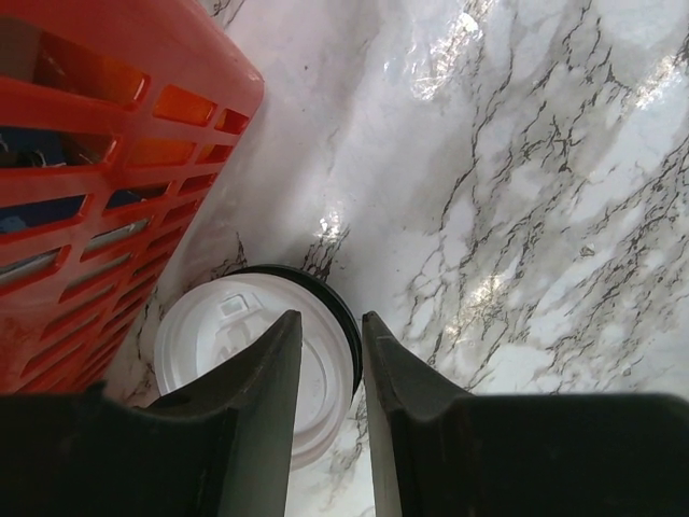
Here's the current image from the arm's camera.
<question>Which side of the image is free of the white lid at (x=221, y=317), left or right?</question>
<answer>right</answer>
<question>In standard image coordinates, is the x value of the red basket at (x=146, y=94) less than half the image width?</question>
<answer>yes</answer>
